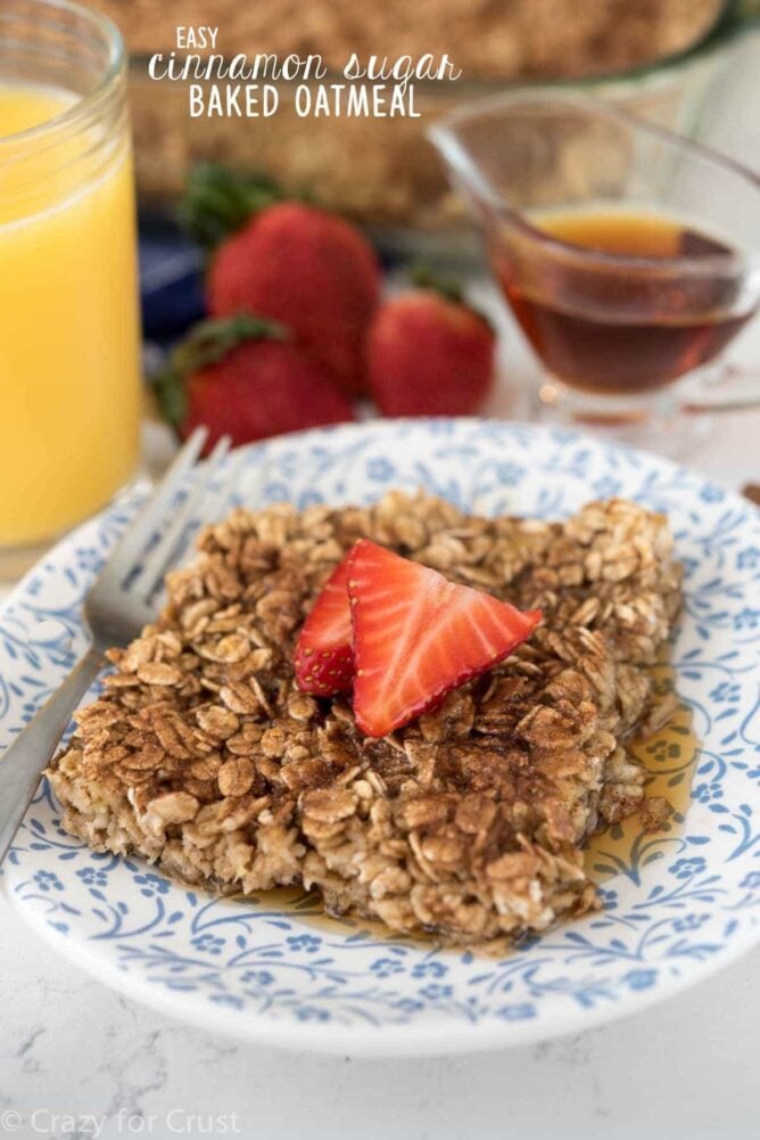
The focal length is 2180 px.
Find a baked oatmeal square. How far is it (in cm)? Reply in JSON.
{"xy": [413, 788], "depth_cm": 36.7}
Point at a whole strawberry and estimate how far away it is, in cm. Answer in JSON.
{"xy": [302, 283], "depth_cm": 53.8}
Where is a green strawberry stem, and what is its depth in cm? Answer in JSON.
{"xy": [206, 354], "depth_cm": 51.3}
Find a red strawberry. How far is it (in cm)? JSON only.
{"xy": [245, 384], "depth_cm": 51.0}
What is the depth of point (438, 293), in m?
0.539
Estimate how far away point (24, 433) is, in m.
0.452
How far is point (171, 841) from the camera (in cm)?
37.0
